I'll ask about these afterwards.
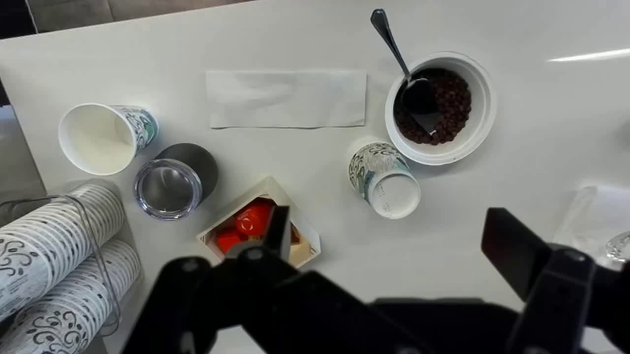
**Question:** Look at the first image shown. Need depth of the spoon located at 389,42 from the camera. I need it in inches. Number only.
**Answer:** 19.5

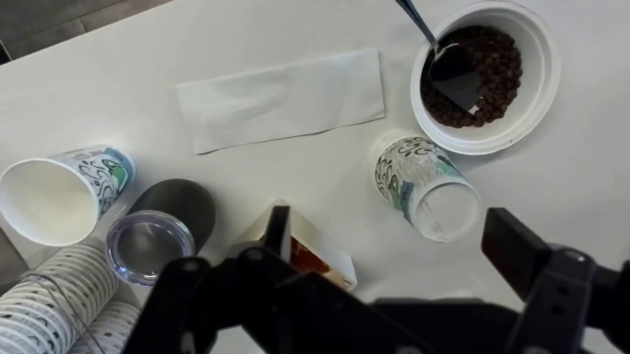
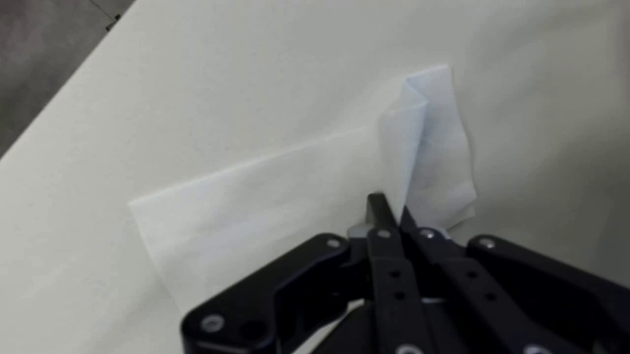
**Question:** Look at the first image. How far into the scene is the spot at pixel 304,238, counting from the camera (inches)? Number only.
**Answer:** 21.3

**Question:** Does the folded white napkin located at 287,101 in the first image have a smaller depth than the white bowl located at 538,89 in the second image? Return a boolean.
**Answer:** False

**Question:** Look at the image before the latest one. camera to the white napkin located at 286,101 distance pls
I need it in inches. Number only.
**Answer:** 16.6

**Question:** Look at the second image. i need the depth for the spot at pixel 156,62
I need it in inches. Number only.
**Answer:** 15.9

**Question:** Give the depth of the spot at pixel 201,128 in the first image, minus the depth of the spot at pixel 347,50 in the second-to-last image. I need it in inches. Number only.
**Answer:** 5.4

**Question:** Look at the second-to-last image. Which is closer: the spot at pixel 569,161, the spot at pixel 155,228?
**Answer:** spot at pixel 155,228

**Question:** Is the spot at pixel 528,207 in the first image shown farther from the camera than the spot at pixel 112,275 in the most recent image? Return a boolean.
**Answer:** True

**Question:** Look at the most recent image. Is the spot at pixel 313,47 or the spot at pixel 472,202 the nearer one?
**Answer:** spot at pixel 313,47

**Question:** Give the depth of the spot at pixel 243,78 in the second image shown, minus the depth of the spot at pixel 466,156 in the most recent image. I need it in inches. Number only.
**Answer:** 8.8

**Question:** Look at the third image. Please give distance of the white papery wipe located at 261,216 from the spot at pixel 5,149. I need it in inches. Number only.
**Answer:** 48.9

